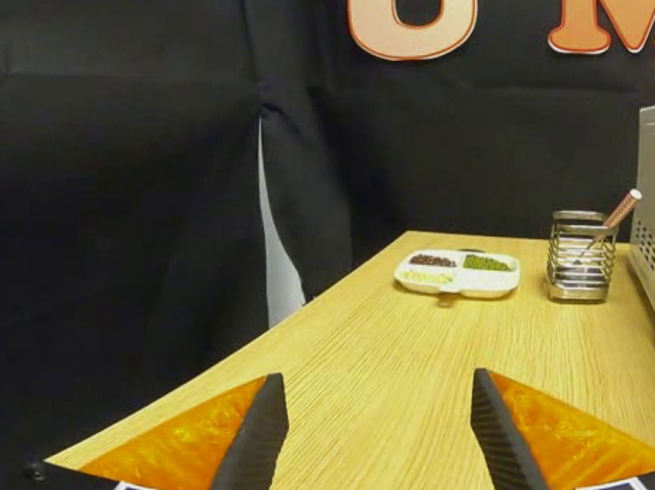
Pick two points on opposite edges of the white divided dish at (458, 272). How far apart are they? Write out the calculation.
Real size ≈ 16.2 cm
Edge pixels: (396, 268), (519, 277)
Apparent size = √((519 − 396)² + (277 − 268)²) = 123 px
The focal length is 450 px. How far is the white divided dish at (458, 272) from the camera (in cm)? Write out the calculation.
Depth = focal length × real size ÷ apparent size = 450 × 16.2 ÷ 123 = 59.3 cm
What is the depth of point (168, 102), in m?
0.75
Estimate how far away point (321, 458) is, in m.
0.22
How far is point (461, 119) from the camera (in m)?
0.87
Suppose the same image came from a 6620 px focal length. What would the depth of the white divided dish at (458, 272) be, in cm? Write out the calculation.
Depth = focal length × real size ÷ apparent size = 6620 × 16.2 ÷ 123 = 871.9 cm
